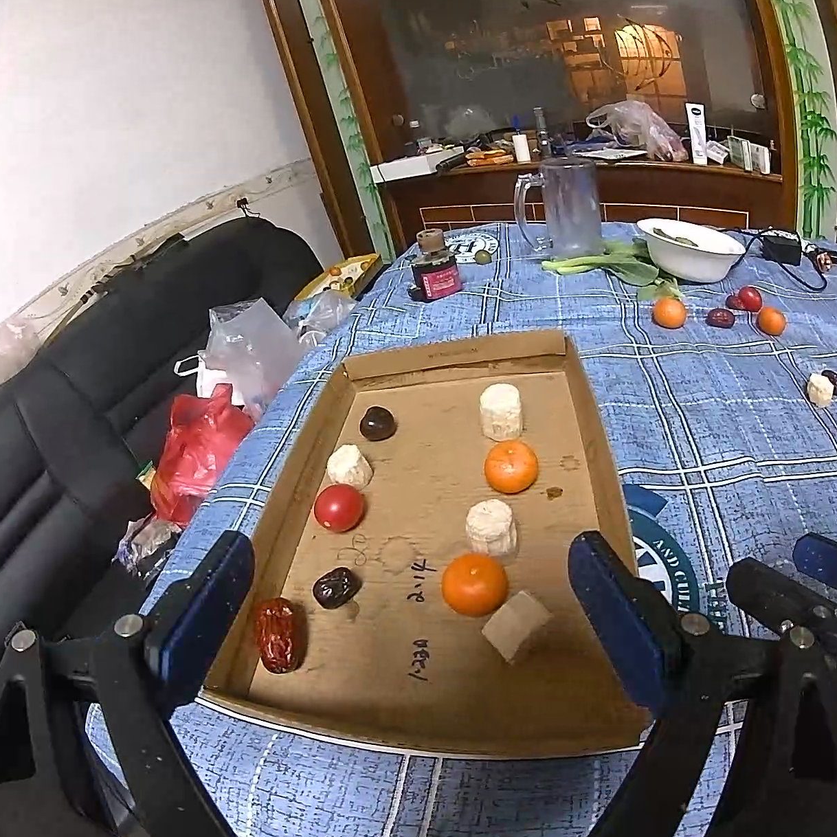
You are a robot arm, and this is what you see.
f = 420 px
Query: Packing a shelf left to right in the order shown in the photo, does the dark red date at 278,628 go in after or before the red fruit at 752,299?
Result: Before
Query: Suppose the image is mirrored across its horizontal midline. Is the white bowl at 714,253 then right or left of centre?
Result: Right
Query: Suppose a depth-based mist overlay is applied to the picture. Which of the dark red date at 278,628 or the red fruit at 752,299 would be hidden less by the mist?
Result: The dark red date
Query: Which side of the dark red date at 278,628 would you tap to send it away from the middle of the picture, right or left?
Result: Right
Query: To swap the places of the red fruit at 752,299 and the tomato at 339,504, which way in the image must the tomato at 339,504 move, left or right?
Result: Right
Query: Gust hitting the cardboard box at 557,703 on its centre-facing side: would it move right or left in the photo?
Result: Right
